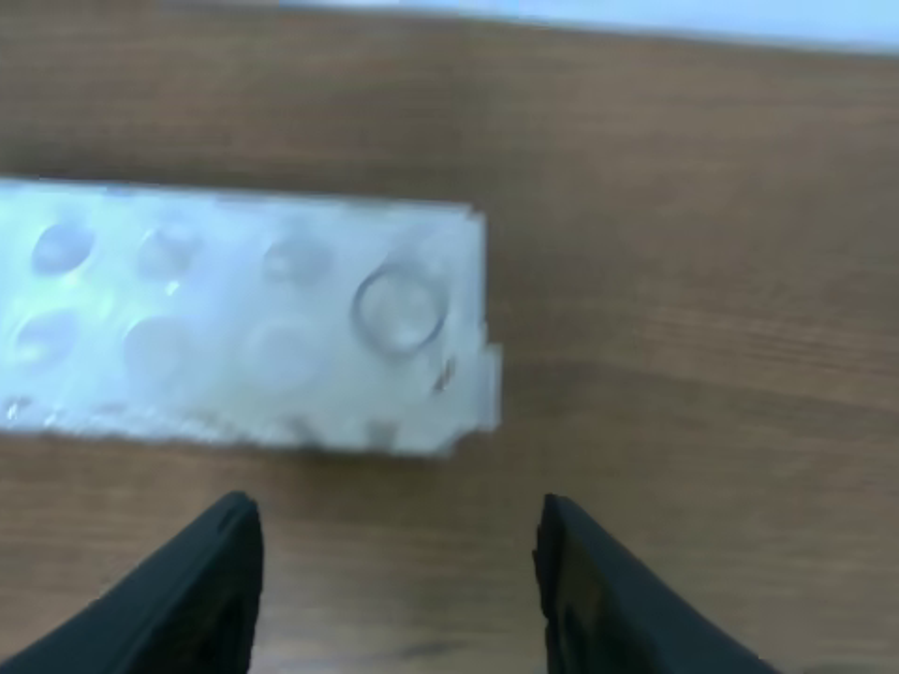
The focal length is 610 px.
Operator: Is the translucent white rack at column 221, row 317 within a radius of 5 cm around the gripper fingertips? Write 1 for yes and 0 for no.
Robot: 0
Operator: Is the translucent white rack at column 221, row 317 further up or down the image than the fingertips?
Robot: up
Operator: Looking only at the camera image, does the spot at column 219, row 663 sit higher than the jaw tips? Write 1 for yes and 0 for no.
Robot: 0
